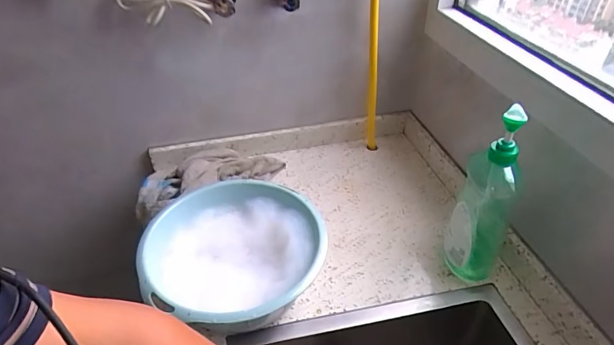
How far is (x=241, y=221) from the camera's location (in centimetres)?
67.2

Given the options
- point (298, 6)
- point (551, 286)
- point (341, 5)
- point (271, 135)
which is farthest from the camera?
point (271, 135)

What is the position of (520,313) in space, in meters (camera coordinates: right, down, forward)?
(0.320, 0.213, 0.624)

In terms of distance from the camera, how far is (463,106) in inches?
34.30

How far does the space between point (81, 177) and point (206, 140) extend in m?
0.294

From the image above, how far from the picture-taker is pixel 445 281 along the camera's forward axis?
0.668 metres

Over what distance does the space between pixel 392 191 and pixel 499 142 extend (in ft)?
1.020

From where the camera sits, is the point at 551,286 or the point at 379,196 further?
the point at 379,196

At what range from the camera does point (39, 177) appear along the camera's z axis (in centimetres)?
87.5

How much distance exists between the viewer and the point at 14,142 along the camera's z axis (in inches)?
32.83

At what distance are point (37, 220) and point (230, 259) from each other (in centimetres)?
56.0

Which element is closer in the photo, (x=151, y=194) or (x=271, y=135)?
(x=151, y=194)

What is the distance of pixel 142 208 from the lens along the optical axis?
2.594ft

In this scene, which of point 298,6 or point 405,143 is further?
point 405,143

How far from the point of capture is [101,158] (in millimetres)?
877

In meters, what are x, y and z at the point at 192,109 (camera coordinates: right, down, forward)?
(-0.242, -0.133, 0.860)

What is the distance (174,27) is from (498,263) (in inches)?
26.71

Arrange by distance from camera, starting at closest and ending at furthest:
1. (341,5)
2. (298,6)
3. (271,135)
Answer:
(298,6), (341,5), (271,135)

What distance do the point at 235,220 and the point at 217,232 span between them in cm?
3.8

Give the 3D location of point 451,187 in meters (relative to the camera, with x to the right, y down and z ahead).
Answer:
(0.295, 0.031, 0.848)

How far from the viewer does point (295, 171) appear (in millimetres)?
899

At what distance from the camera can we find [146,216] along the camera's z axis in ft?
2.593

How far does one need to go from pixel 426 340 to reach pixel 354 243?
196mm
